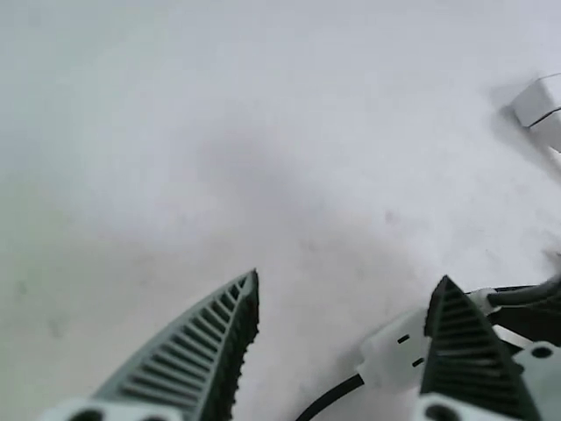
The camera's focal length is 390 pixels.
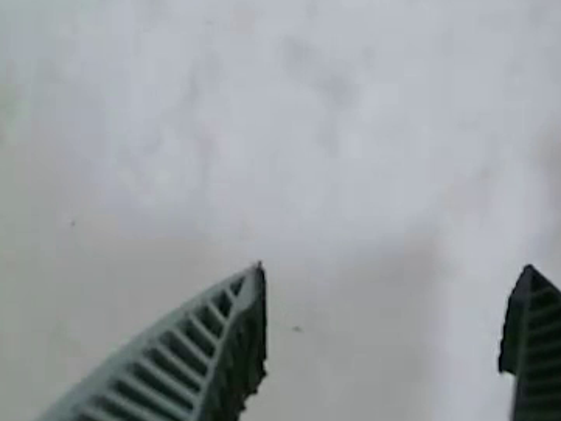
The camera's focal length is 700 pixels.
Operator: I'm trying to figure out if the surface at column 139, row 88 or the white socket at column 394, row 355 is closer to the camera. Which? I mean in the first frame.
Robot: The white socket at column 394, row 355.
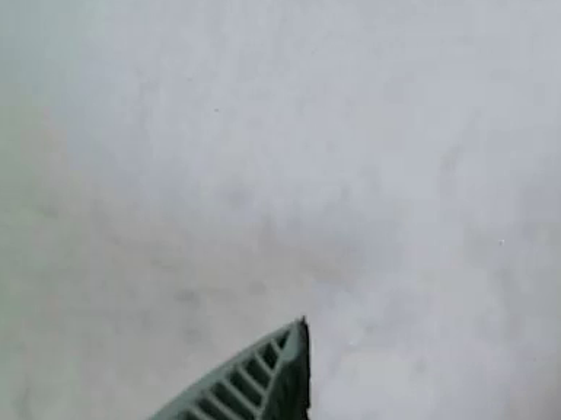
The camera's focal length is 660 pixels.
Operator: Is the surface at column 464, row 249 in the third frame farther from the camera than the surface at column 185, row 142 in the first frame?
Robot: No.
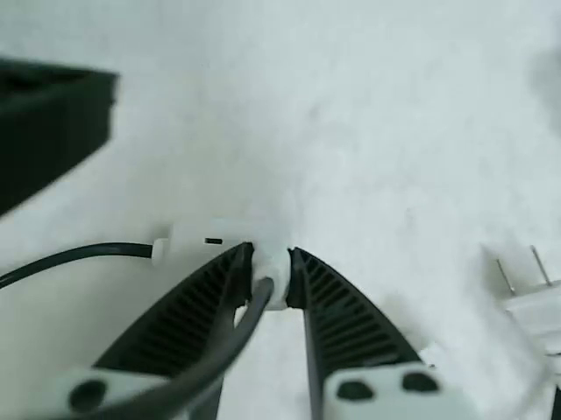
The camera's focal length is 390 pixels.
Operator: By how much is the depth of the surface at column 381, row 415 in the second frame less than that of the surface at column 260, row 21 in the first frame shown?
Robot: 13.3cm.
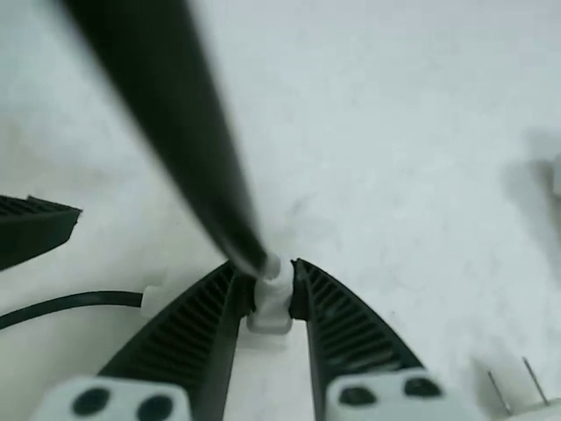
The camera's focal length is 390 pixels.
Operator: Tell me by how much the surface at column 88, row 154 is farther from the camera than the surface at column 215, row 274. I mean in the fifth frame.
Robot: About 4.8cm.
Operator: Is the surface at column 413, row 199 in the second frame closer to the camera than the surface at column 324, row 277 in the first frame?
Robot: Yes.
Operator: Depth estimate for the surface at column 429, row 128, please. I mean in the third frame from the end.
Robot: About 19.8cm.
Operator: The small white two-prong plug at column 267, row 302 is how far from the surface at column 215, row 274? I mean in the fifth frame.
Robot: About 1.9cm.
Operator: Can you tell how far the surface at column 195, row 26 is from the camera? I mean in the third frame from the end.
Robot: About 21.3cm.
